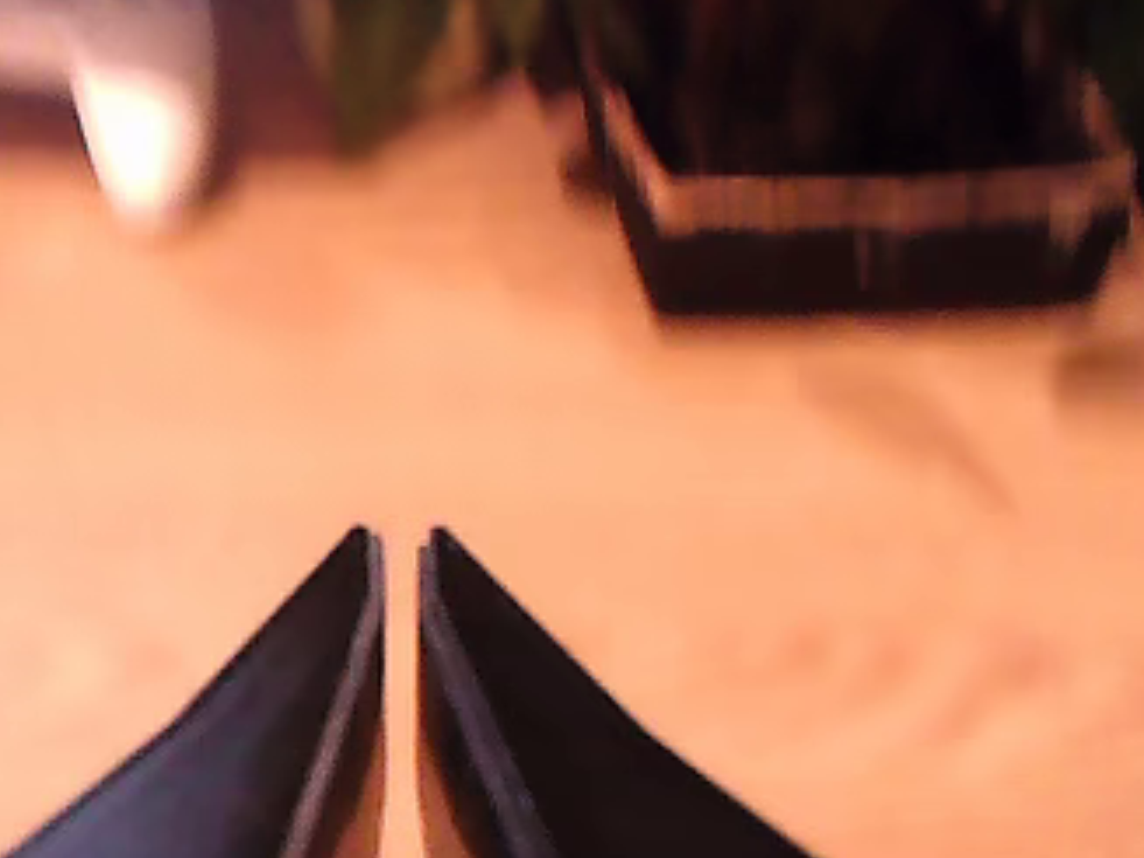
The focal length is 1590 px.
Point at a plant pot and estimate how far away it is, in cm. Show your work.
Position in the image: (953, 236)
Edge pixels: (611, 183), (1132, 208)
Size in pixels = sqrt((1132 - 611)**2 + (208 - 183)**2) = 522 px
Physical size ~ 13.0 cm
Distance = focal length * physical size / size in pixels = 1590 * 13.0 / 522 = 39.6 cm
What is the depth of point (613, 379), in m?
0.41
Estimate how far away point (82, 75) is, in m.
0.47
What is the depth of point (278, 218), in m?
0.47
